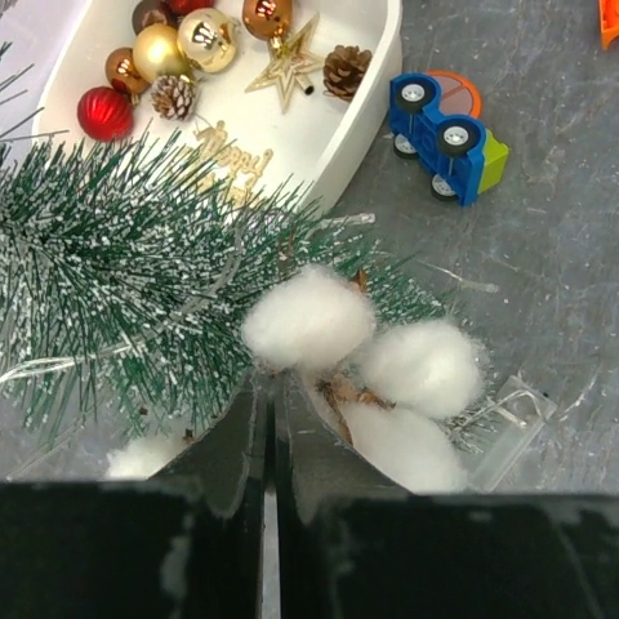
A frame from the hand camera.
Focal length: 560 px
Query: Would the gold ball seen at x=160, y=58 have to shift right in the image to move horizontally toward the cotton boll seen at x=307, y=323?
Result: yes
Query: Splitting the picture with one vertical line so the gold star and the gold ball seen at x=160, y=58 land on different sides, which side gets the gold ball seen at x=160, y=58: right or left?
Result: left
Query: Would moving the gold star leftward in the camera view bring it horizontally closer to the red ball seen at x=106, y=119?
Result: yes
Query: If a finger tracing straight across the picture must touch the red ball seen at x=106, y=119 before the cotton boll, does it start from the left or right?
Result: left
Query: Suppose the lens is sharp at the distance of the cotton boll. Is the gold star blurry from being in front of the focus or behind the focus?
Result: behind the focus
